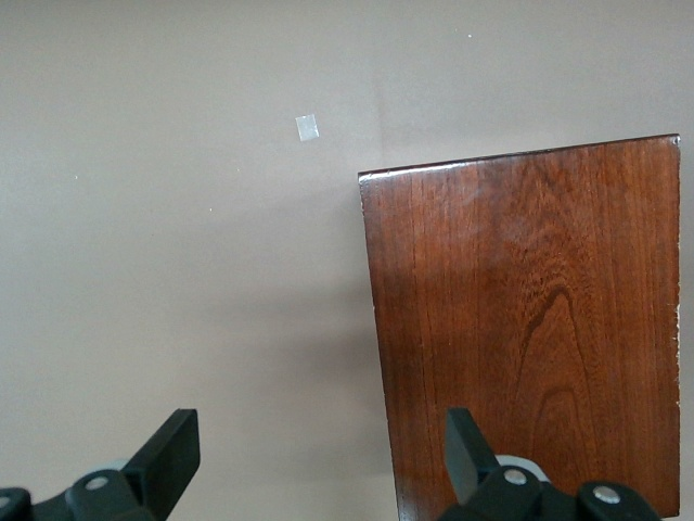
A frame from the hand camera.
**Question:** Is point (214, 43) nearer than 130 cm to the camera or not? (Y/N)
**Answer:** Y

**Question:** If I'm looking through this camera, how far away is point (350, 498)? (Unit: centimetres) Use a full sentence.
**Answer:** In this image, the depth of point (350, 498) is roughly 61.8 cm.

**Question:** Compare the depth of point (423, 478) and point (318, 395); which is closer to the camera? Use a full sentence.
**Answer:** Of point (423, 478) and point (318, 395), the shallower in depth is point (423, 478).

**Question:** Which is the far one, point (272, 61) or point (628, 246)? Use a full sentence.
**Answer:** Comparing how far point (272, 61) and point (628, 246) are from the camera, the farther is point (272, 61).

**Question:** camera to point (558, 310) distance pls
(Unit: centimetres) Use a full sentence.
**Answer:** Seen from the camera, point (558, 310) lies at a depth of 35.2 cm.

